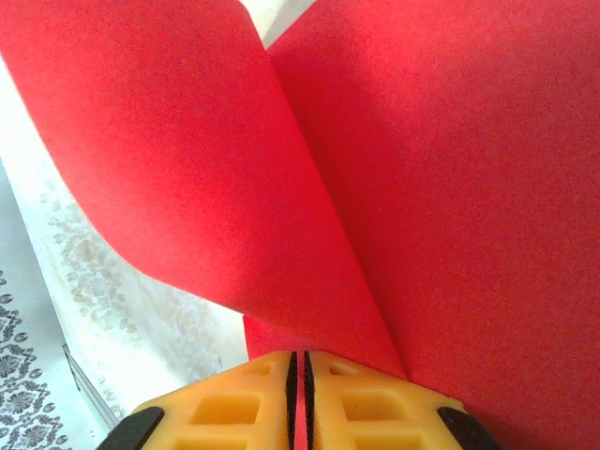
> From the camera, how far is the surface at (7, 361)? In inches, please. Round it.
roughly 19in
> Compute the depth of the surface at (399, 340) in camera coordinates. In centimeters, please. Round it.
roughly 7cm
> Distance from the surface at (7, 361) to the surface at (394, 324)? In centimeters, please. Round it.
roughly 60cm
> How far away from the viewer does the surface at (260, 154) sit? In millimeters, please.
roughly 75mm
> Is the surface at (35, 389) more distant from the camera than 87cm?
no
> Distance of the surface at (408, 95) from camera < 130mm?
yes
